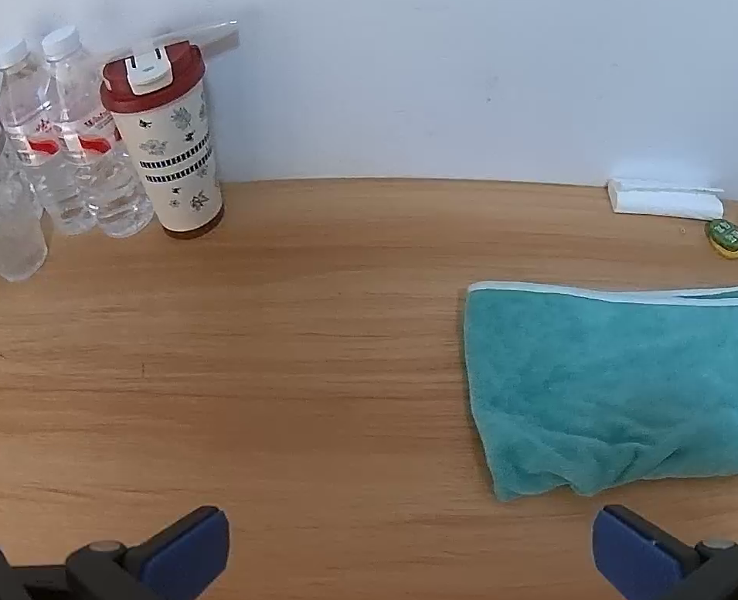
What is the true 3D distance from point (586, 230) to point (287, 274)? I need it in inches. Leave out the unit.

10.7

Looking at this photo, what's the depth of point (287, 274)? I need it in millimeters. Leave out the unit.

491

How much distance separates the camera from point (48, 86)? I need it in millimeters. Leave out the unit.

448

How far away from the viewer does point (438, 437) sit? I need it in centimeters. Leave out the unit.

40.2

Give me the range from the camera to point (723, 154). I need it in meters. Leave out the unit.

0.529

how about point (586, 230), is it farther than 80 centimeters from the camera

nope

